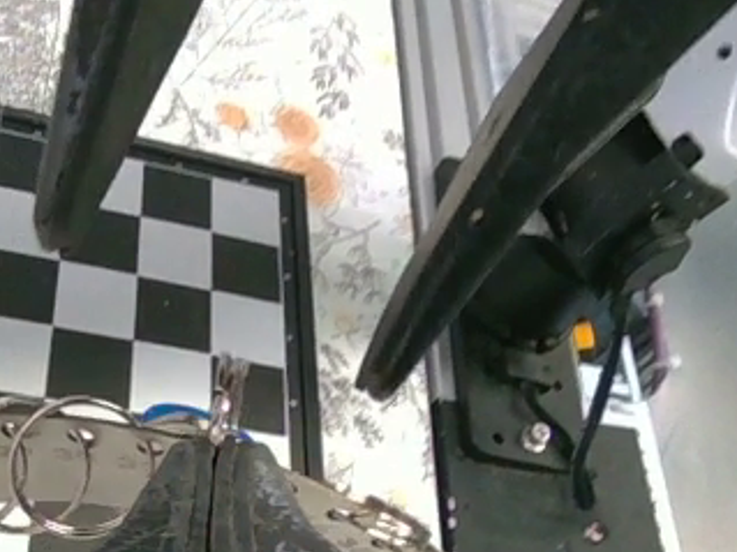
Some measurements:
Estimate depth: the spot at pixel x=93, y=135.
A) 128 mm
B) 73 mm
Answer: A) 128 mm
Measure how far the spot at pixel x=257, y=72 and the spot at pixel x=93, y=135 are from each other.
A) 825 mm
B) 162 mm
C) 279 mm
D) 479 mm
Answer: D) 479 mm
What's nearer the camera in this picture, the spot at pixel x=516, y=368 or the spot at pixel x=689, y=280?
A) the spot at pixel x=516, y=368
B) the spot at pixel x=689, y=280
Answer: A) the spot at pixel x=516, y=368
I'd like the distance from the camera to the spot at pixel x=347, y=329.
A) 108 mm
B) 235 mm
C) 508 mm
Answer: C) 508 mm
Could you check which is nearer to the camera, the spot at pixel x=405, y=280 or the spot at pixel x=102, y=259?
A) the spot at pixel x=405, y=280
B) the spot at pixel x=102, y=259
Answer: A) the spot at pixel x=405, y=280
the camera and the spot at pixel x=257, y=72 more than 500 mm apart?
A) Yes
B) No
Answer: A) Yes
Estimate the true distance between the spot at pixel x=347, y=329 and the spot at pixel x=102, y=259.
A) 232 mm
B) 132 mm
C) 710 mm
D) 406 mm
Answer: B) 132 mm
